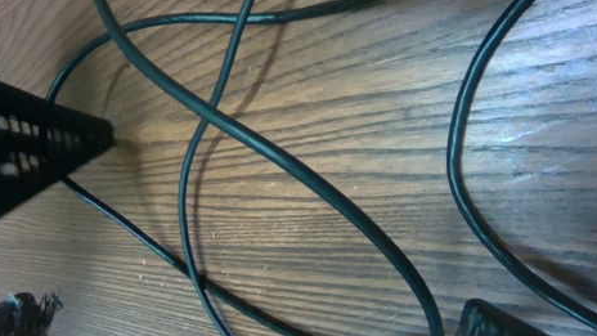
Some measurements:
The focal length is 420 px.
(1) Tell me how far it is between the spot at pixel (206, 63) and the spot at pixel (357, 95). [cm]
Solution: 8.7
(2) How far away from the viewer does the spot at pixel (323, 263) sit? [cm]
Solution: 18.6
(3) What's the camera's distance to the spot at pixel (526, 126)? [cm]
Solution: 14.4
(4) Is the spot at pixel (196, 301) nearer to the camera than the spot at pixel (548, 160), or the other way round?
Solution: spot at pixel (548, 160)
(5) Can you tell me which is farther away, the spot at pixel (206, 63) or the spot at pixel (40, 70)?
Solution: spot at pixel (40, 70)
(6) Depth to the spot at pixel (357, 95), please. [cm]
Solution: 17.3
